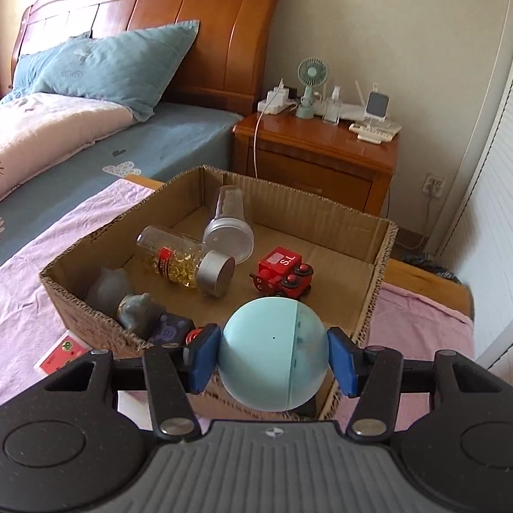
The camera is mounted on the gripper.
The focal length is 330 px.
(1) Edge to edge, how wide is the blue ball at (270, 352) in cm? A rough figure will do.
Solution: About 4 cm.
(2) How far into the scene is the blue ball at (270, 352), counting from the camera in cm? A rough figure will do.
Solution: Its depth is about 11 cm.
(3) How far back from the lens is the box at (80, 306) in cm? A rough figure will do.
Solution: Depth: 20 cm.
